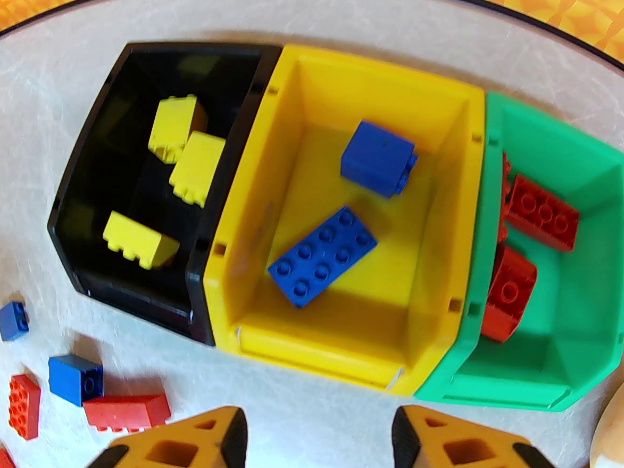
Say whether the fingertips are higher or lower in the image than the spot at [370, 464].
The fingertips are higher in the image.
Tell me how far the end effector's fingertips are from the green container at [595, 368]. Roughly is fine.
Approx. 7 inches.
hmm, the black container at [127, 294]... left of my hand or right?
Left.
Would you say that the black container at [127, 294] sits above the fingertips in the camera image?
Yes.
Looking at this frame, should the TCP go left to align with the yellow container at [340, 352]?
No.
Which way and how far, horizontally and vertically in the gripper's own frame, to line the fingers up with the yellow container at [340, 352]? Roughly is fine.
Right: 1 inch, then down: 2 inches.
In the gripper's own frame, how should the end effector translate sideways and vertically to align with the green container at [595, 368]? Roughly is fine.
It's 7 inches to the right and 2 inches down.
